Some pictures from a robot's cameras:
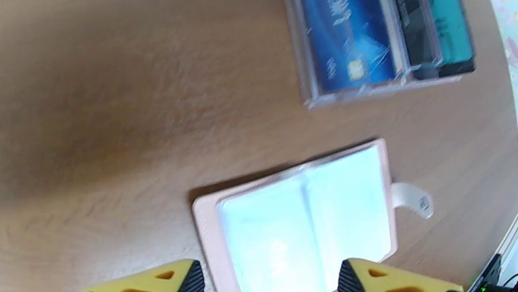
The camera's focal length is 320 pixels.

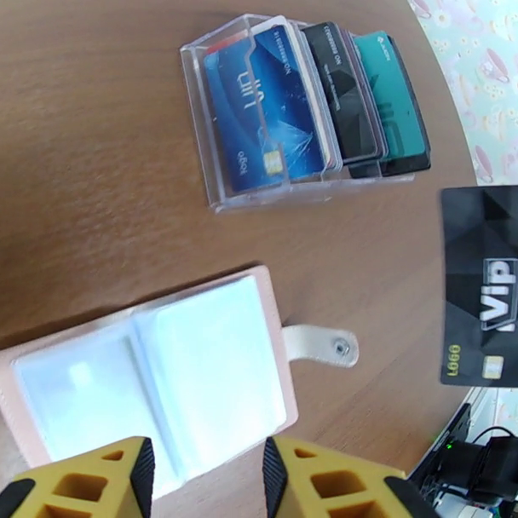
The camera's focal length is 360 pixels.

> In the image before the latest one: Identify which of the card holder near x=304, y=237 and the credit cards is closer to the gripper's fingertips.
the card holder
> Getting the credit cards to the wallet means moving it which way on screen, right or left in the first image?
left
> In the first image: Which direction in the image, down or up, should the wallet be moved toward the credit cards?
up
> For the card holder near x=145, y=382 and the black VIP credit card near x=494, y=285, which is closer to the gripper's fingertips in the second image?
the card holder
